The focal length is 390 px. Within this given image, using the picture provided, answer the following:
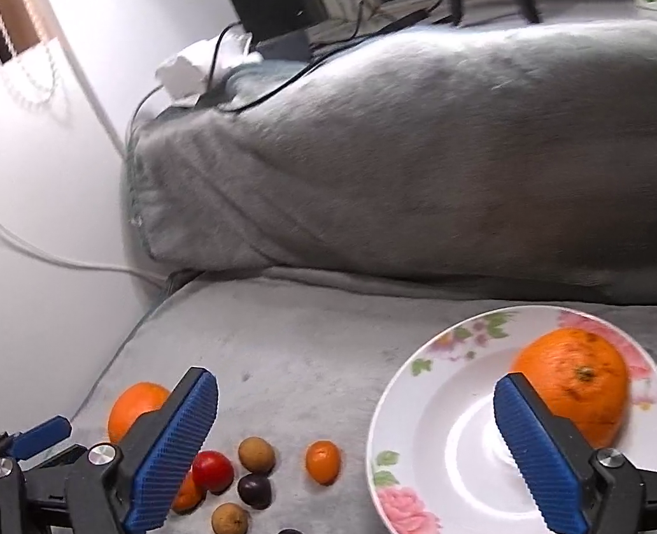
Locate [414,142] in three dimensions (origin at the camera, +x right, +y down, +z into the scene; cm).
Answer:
(5.2, -7.7, 23.0)

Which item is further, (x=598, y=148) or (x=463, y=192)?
(x=463, y=192)

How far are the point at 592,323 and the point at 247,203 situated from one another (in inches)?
11.96

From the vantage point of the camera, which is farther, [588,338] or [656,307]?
[656,307]

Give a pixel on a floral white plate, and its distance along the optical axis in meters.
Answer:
(451, 441), 0.216 meters

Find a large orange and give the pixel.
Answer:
(134, 416)

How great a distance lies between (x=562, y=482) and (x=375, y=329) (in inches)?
10.19

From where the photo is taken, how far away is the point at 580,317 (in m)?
0.21

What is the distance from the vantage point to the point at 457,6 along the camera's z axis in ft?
0.93

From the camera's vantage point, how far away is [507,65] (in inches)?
7.04

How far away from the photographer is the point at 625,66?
14.0 cm

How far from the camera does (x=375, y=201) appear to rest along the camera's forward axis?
280mm

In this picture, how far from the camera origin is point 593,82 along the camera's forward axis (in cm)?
15.5

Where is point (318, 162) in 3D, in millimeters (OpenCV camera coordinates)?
(-8, -76, 280)

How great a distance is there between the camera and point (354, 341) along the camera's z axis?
1.053 feet

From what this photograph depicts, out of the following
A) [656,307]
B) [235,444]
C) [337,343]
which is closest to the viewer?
[656,307]

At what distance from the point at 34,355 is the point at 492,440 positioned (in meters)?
0.48

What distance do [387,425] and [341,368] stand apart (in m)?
0.09

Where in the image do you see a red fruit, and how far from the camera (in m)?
(213,470), 0.248 m

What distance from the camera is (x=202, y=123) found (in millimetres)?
345
